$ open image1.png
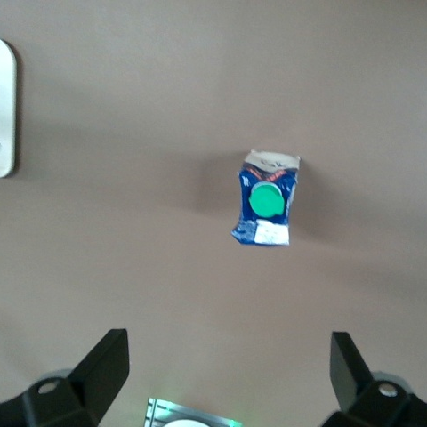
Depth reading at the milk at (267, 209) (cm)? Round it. 34
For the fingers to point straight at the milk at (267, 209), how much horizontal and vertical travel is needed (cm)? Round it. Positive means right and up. (+2, +4)
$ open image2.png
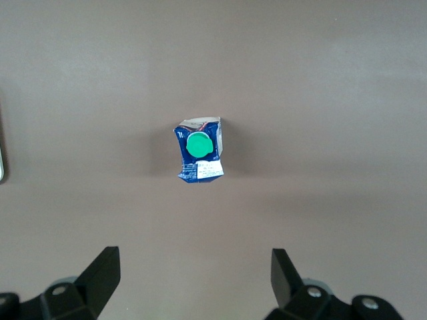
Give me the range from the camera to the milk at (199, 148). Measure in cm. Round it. 33
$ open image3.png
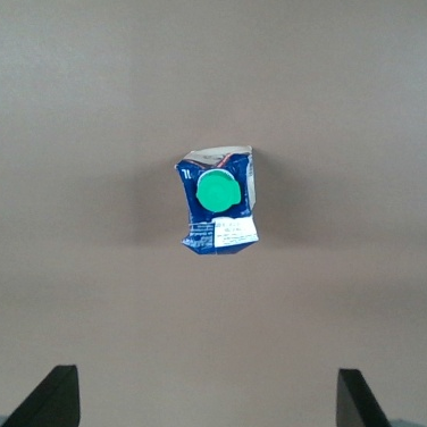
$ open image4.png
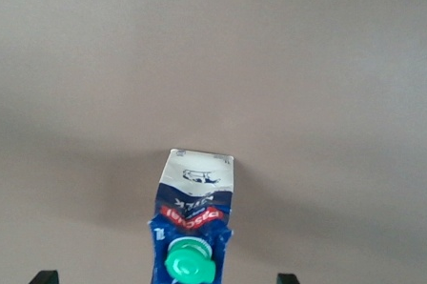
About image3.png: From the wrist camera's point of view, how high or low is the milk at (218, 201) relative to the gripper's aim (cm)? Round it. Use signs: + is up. +5
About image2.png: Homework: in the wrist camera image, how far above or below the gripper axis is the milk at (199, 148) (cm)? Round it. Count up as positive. +6
